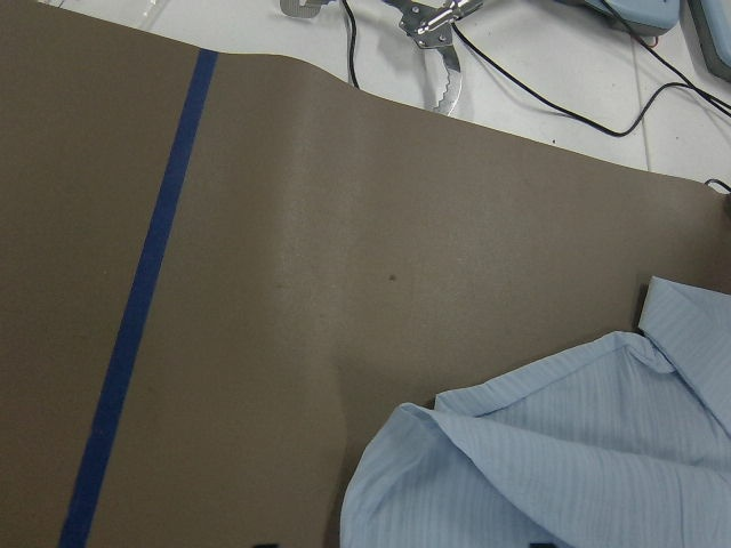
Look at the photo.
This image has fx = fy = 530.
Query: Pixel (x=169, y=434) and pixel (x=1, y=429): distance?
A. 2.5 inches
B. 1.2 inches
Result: A
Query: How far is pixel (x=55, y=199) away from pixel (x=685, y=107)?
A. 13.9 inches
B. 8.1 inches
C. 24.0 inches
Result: C
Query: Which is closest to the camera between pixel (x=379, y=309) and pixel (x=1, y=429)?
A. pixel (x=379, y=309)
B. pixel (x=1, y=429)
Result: B
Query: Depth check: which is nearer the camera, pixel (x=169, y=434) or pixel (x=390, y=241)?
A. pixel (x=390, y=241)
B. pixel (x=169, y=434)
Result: B
